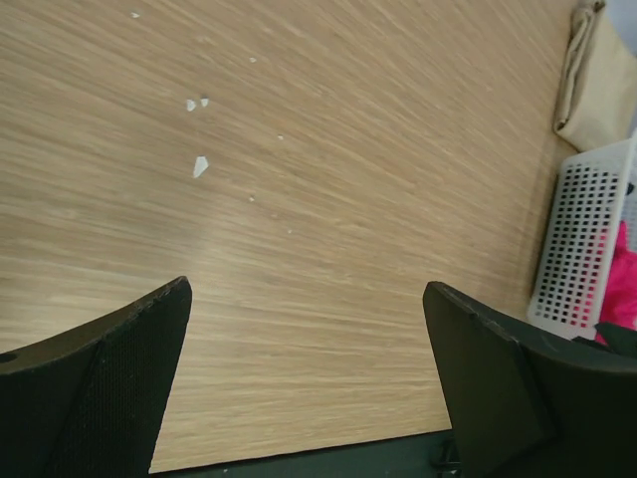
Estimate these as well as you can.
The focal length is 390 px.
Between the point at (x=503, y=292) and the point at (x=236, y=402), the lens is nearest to the point at (x=236, y=402).
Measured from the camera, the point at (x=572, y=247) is 57 centimeters away.
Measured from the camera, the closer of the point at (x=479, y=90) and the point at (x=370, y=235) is the point at (x=370, y=235).
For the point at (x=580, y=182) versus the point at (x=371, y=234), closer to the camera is the point at (x=371, y=234).
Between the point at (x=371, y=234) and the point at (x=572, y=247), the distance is 37 centimeters.
